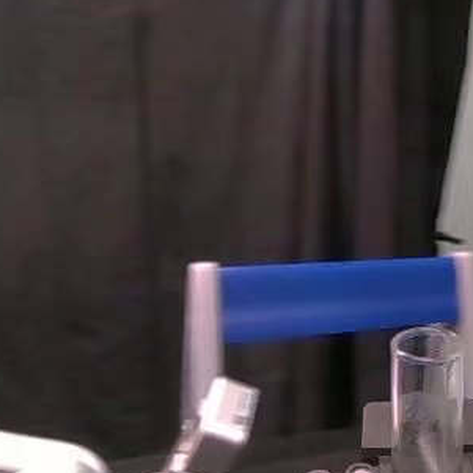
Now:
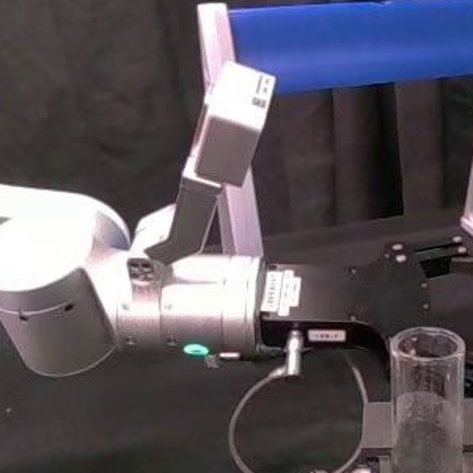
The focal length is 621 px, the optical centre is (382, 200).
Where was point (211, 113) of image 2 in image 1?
[203, 429]
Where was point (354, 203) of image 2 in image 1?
[308, 398]
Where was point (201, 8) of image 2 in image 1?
[196, 266]
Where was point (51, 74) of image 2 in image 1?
[33, 253]
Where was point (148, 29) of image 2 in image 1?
[133, 220]
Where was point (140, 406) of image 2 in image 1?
out of view
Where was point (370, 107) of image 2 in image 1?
hidden
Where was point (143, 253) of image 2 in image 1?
out of view
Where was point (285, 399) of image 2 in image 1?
out of view
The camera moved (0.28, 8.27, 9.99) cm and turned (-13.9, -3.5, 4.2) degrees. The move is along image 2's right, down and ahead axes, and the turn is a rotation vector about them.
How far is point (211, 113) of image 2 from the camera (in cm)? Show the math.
Same point in image 1: (203, 429)
Lens distortion: small
With the camera's turn undone = (203, 429) rotated by (13.9, 3.5, -4.2) degrees = (263, 277)
Shift in y = 277 - 113 = 164 px
Pixels from centre = 277 - 200 = 77 px
Depth = (focal length * move down - pixels from centre * move ahead) / shift = (621 * 8.27 - 77 * 9.99) / 164 = (5135.67 - 769.23) / 164 = 4366.44 / 164 = 26.6 cm
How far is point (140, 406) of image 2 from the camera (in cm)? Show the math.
Same point in image 1: out of view, so can't triangulate
Estimated depth ~ 48.3 cm
